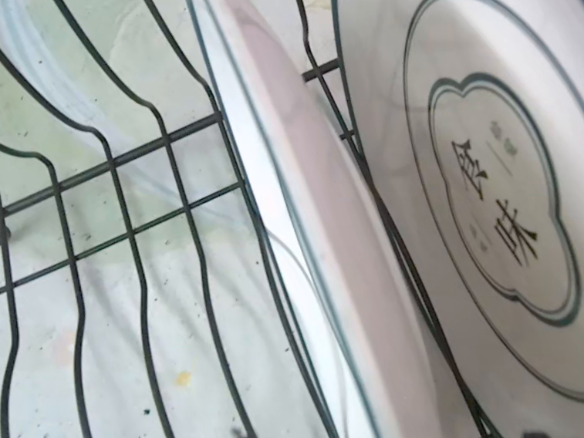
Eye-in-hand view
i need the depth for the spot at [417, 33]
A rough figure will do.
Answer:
about 14 cm
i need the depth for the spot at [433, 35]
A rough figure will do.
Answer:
about 13 cm
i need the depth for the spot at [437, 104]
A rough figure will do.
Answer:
about 15 cm
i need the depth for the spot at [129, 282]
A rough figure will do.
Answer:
about 27 cm
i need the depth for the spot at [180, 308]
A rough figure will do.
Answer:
about 26 cm
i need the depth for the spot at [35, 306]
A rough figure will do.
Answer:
about 28 cm
